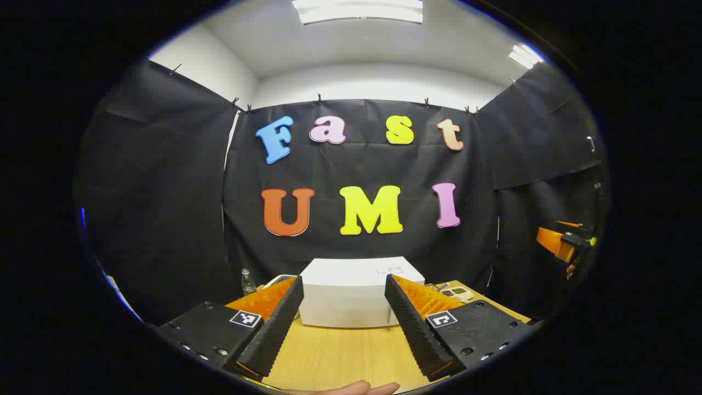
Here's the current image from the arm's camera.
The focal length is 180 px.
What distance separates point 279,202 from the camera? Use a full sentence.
The distance from the camera to point 279,202 is 91.4 centimeters.
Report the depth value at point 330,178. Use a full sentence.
From where the picture was taken, point 330,178 is about 95.7 centimeters away.
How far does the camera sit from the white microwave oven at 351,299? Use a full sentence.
Relative to the camera, the white microwave oven at 351,299 sits at a depth of 44.2 centimeters.
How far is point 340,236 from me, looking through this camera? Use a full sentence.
From where the picture was taken, point 340,236 is about 91.3 centimeters away.
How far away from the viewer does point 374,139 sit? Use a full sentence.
Measured from the camera, point 374,139 is 98.9 centimeters away.
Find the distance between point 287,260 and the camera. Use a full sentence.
The z-distance from the camera to point 287,260 is 86.1 centimeters.
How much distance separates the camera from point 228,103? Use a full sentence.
Point 228,103 has a depth from the camera of 80.2 centimeters.
